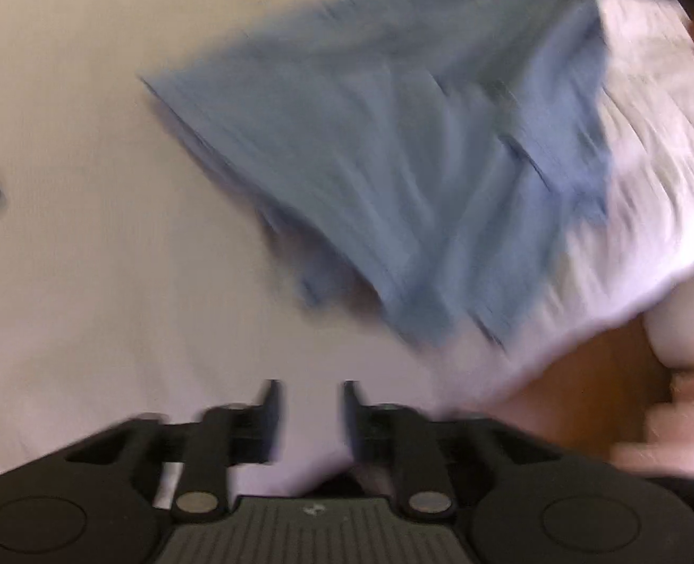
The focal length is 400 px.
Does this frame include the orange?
no
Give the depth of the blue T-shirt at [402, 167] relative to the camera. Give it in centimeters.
25.2cm
